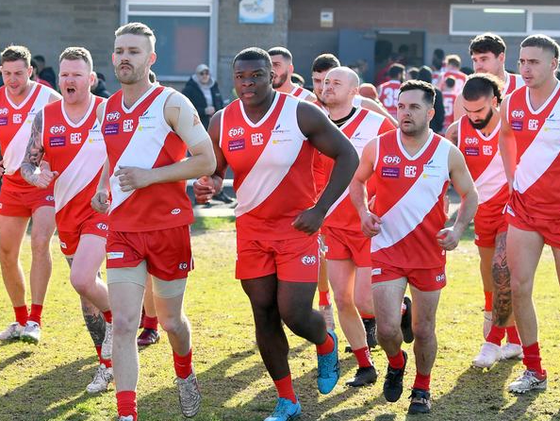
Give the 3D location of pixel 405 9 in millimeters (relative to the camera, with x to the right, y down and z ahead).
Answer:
(3106, -4944, 26263)

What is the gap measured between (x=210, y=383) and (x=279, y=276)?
5.24 ft

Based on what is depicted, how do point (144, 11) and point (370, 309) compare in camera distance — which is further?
point (144, 11)

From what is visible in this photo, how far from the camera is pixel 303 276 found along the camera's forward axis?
6.66 m

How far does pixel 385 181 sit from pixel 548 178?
130 cm

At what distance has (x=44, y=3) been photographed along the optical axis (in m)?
24.3

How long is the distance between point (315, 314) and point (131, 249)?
124 centimetres

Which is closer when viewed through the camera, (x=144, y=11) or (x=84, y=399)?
(x=84, y=399)

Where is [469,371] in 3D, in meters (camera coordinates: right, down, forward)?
(1.48, 1.25, 8.29)

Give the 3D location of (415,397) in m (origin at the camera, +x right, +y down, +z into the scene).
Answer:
(0.91, 1.26, 7.17)

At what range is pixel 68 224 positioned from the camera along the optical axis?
7890 millimetres

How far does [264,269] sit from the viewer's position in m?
6.71

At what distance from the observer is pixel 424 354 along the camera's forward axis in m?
7.16

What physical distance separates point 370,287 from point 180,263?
1.84 metres

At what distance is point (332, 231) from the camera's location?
26.7 ft

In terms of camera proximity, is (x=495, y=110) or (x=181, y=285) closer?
(x=181, y=285)

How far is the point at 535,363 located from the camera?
7715mm

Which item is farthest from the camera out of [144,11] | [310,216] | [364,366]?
[144,11]

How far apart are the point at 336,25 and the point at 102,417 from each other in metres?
20.3

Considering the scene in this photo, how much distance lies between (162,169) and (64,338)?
3399 mm

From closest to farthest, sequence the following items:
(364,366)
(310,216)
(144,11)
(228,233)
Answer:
(310,216) < (364,366) < (228,233) < (144,11)

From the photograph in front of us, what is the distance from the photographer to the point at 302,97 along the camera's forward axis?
9.92 meters

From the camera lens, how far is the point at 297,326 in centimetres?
668
